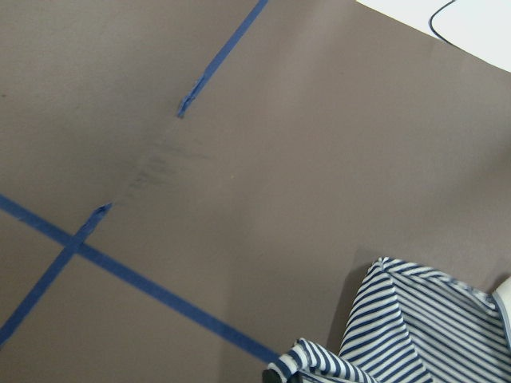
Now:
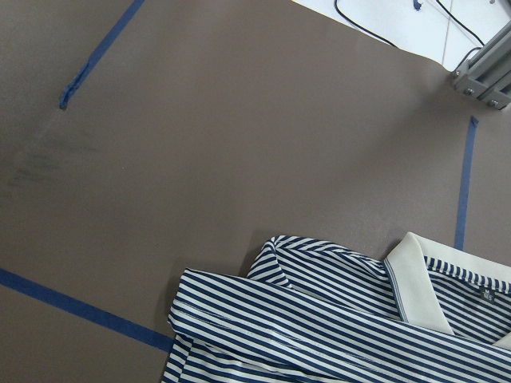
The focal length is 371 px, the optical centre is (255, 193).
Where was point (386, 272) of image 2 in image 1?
[496, 307]
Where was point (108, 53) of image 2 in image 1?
[222, 68]
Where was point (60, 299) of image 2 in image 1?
[173, 298]
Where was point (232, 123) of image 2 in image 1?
[336, 140]
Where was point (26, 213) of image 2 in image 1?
[146, 213]
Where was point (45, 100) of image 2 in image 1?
[164, 109]
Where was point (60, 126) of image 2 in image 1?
[177, 134]
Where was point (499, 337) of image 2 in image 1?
out of view
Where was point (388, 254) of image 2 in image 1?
[497, 287]
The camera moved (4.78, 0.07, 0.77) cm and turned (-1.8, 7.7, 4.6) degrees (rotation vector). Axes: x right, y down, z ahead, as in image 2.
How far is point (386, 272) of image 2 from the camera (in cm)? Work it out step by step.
Match in image 1: (496, 307)
Lens distortion: small
Without the rotation = (496, 307) rotated by (1.8, -7.7, -4.6) degrees = (436, 270)
Parallax in x = 436 - 386 = 50 px
Pixels from centre = 436 - 255 = 181 px
Depth = (focal length · move right - pixels from centre · move ahead) / parallax = (371 · 4.78 - 181 · 0.77) / 50 = (1773.38 - 139.37) / 50 = 1634.01 / 50 = 32.7 cm
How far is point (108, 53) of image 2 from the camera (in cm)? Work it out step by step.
Match in image 1: (222, 68)
Lens distortion: small
Without the rotation = (222, 68) rotated by (1.8, -7.7, -4.6) degrees = (159, 57)
Parallax in x = 159 - 108 = 51 px
Pixels from centre = 159 - 255 = -96 px
Depth = (focal length · move right - pixels from centre · move ahead) / parallax = (371 · 4.78 - (-96) · 0.77) / 51 = (1773.38 - (-73.92)) / 51 = 1847.3 / 51 = 36.2 cm
